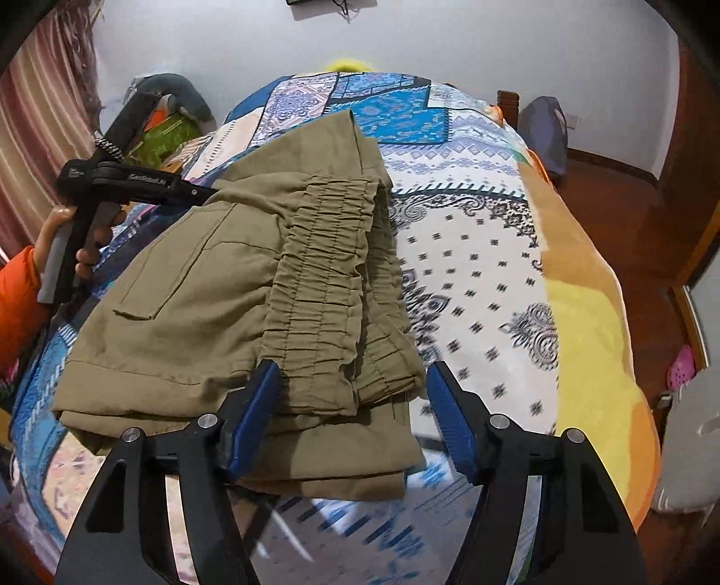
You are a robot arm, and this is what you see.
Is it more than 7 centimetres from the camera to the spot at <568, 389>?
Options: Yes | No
Yes

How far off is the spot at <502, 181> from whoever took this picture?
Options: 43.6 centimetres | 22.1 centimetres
22.1 centimetres

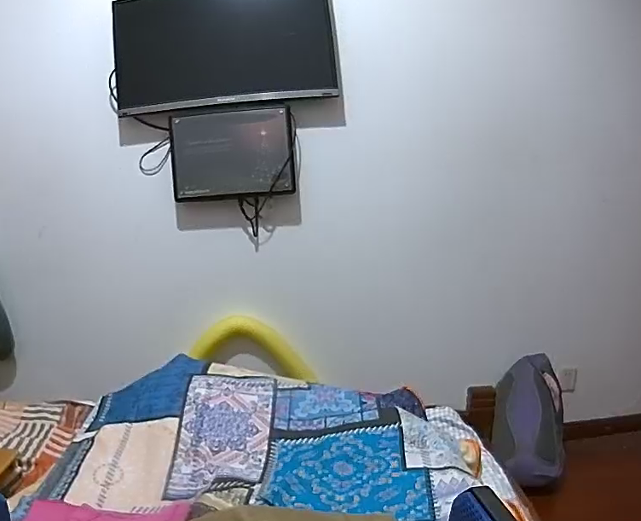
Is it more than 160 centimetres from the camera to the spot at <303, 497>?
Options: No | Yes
No

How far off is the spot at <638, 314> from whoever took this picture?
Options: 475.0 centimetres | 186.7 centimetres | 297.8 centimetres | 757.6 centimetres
186.7 centimetres

